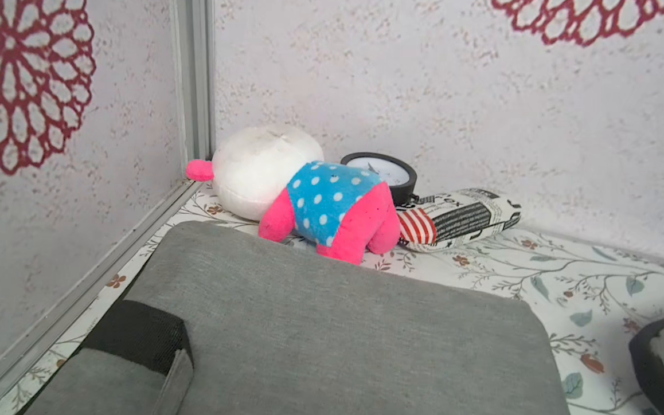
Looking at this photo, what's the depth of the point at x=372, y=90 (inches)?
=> Its depth is about 19.1 in.
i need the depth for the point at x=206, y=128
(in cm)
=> Estimated at 52.6 cm.
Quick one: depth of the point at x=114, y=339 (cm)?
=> I'd estimate 20.2 cm.
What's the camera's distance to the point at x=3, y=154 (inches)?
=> Depth: 10.4 in.
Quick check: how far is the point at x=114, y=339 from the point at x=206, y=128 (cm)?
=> Roughly 37.0 cm in a straight line.
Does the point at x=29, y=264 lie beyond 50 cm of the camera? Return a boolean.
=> false
